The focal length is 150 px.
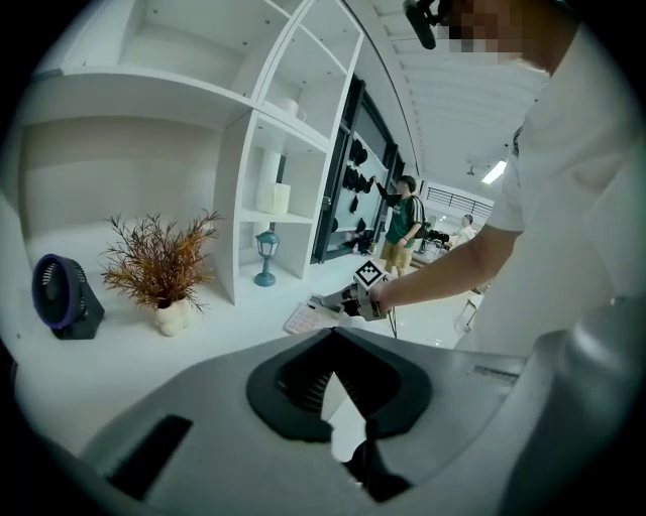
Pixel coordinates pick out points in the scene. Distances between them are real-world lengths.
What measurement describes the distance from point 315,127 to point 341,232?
1.730 m

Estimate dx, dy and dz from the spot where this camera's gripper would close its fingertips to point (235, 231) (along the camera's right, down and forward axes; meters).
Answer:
(-0.222, -0.113, 0.218)

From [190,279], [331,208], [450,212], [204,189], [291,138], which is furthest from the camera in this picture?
[450,212]

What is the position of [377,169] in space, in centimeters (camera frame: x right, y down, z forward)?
(87.0, -149.2, 233.7)

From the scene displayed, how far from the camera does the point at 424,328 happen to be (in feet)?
5.254

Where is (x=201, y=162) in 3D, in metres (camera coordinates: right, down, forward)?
(-0.432, -0.326, 0.389)

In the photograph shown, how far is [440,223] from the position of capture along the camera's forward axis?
4659mm

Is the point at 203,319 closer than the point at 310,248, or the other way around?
the point at 203,319

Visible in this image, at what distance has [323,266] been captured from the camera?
1.807 m

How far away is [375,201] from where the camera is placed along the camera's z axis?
274.1 cm

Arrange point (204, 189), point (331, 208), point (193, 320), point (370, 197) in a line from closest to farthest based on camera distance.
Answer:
point (193, 320), point (204, 189), point (331, 208), point (370, 197)

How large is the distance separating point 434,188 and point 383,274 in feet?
19.872

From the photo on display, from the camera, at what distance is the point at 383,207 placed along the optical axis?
291.3 centimetres

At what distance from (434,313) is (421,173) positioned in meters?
4.035

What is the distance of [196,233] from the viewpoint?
0.240 m

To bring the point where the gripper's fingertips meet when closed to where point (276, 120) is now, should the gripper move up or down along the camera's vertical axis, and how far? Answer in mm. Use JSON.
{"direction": "up", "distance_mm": 385}

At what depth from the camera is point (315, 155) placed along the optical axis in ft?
1.563

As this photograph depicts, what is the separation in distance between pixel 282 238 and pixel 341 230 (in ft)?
5.086

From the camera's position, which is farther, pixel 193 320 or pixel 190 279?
pixel 193 320

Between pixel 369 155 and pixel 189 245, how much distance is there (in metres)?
2.494

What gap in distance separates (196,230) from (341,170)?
1.542m

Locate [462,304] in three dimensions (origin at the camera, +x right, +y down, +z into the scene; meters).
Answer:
(2.750, 0.980, 2.383)

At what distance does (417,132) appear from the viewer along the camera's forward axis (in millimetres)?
2113

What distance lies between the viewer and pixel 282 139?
0.386m

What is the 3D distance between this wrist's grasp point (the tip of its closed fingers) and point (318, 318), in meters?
0.319

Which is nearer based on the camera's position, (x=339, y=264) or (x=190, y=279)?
(x=190, y=279)

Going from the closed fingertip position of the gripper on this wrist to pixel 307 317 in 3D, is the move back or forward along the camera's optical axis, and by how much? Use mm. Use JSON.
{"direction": "forward", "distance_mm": 292}
